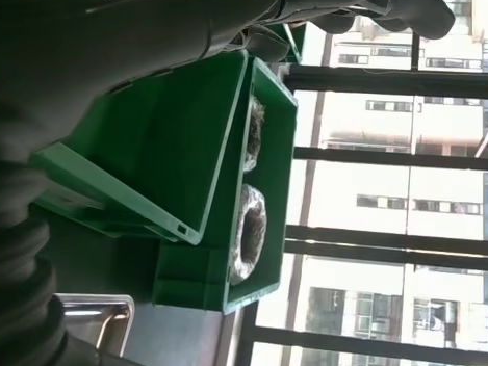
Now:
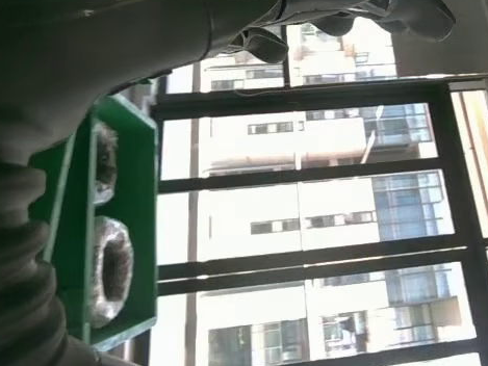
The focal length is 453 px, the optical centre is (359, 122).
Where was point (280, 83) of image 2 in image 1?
[406, 65]
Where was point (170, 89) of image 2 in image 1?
[301, 61]
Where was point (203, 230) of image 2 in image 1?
[316, 196]
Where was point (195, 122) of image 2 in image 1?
[321, 94]
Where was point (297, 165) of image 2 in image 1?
[411, 149]
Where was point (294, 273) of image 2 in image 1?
[396, 255]
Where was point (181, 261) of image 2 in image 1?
[293, 223]
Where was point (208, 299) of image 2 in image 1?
[313, 261]
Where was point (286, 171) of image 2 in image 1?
[400, 153]
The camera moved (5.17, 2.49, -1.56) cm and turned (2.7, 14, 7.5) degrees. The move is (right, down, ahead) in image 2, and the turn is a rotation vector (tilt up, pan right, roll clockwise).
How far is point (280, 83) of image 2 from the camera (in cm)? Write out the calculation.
Match in image 1: (406, 65)
Lens distortion: small
Corrected for the turn = (406, 65) rotated by (-2.7, -14, -7.5) degrees = (289, 88)
Parallax in x = 289 − 280 = 9 px, too small to triangulate
Depth by eye ≈ 261.0 cm
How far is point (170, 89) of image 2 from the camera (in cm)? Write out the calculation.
Match in image 1: (301, 61)
Lens distortion: small
Corrected for the turn = (301, 61) rotated by (-2.7, -14, -7.5) degrees = (177, 95)
Parallax in x = 177 − 170 = 7 px, too small to triangulate
Depth by eye ≈ 264.4 cm
